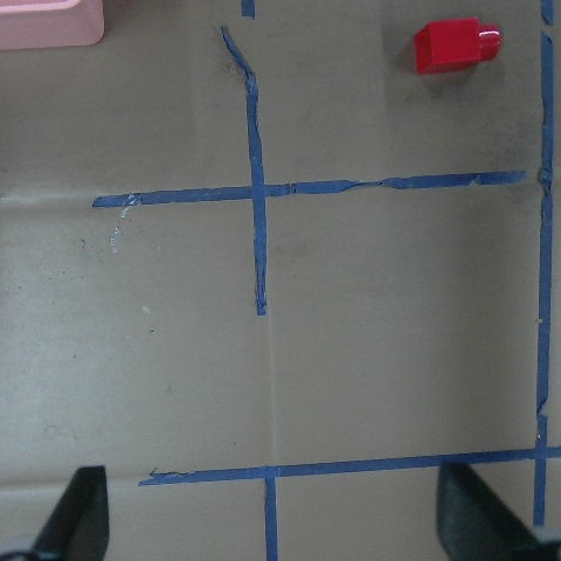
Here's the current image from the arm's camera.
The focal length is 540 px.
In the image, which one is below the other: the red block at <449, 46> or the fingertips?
The fingertips.
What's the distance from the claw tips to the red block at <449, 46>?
About 360 mm.
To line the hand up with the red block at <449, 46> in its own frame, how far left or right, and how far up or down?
146 mm right and 205 mm up.
